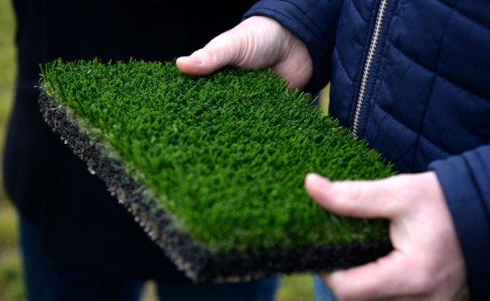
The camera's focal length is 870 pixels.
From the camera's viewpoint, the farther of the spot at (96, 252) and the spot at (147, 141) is the spot at (96, 252).
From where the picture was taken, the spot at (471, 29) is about 0.578 metres away.
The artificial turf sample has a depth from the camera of 0.604 metres.
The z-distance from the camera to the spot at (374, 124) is 0.662 metres.
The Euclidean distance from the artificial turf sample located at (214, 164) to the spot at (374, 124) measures 0.135 metres.
